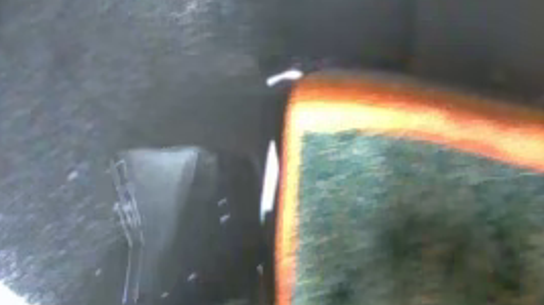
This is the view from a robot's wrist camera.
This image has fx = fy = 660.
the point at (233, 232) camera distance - 4.3 in
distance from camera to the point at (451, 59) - 3.9 in
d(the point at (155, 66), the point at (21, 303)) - 1.8 in
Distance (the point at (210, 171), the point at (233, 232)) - 0.4 in
